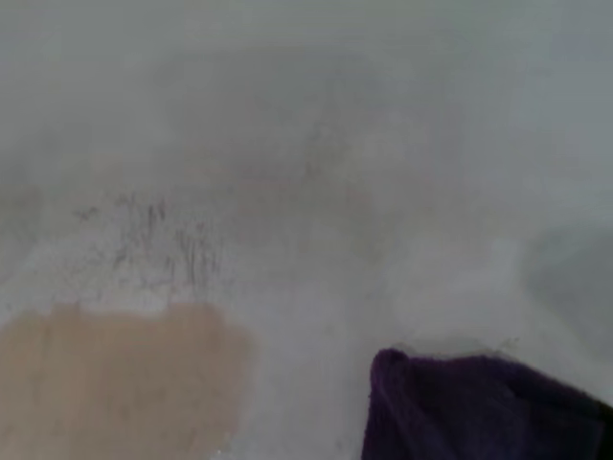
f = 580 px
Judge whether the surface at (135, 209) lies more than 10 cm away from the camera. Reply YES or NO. YES
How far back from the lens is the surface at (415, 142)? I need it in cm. ~26.3 cm
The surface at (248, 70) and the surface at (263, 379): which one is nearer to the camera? The surface at (263, 379)
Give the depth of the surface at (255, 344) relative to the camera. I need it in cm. ~23.9 cm
